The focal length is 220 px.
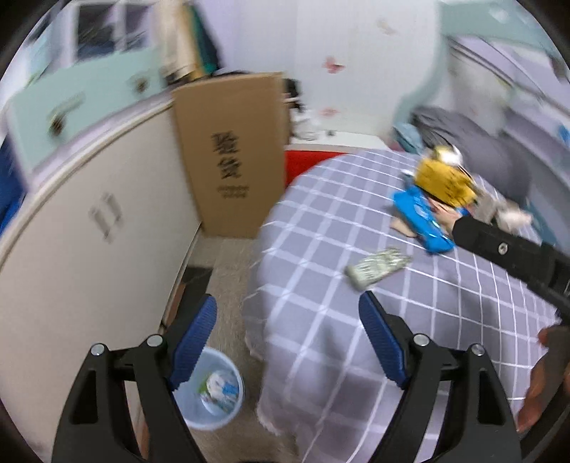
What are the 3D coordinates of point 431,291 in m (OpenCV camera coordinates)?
(0.141, 0.052, 0.174)

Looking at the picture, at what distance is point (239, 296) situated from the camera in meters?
0.954

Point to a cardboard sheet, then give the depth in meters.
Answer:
[232,153], 0.852 meters

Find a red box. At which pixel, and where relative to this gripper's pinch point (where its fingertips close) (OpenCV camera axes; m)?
[303,164], offset (0.099, -0.471, 1.117)

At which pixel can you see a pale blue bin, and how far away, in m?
[214, 392], 0.602 m

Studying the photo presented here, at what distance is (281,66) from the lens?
3.582 ft

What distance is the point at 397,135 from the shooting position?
1.300 meters

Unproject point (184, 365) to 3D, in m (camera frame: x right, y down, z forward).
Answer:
(-0.038, 0.048, 0.066)

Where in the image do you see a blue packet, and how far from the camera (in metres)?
[422, 223], 0.222 metres

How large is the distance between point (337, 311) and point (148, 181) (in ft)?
2.599

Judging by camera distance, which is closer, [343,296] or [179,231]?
[343,296]

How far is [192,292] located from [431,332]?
101.1cm

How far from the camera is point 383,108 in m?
1.237

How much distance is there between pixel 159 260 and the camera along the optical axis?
784 millimetres

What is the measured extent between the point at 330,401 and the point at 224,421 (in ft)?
1.603

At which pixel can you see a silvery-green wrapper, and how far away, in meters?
[378, 267], 0.190 meters

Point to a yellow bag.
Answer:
[444,182]

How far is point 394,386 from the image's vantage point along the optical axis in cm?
11.8

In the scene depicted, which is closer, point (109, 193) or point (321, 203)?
point (321, 203)

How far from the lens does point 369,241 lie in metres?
0.221

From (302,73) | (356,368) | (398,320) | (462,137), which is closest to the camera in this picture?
(398,320)

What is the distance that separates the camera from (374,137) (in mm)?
1350

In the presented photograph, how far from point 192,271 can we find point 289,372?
1032mm
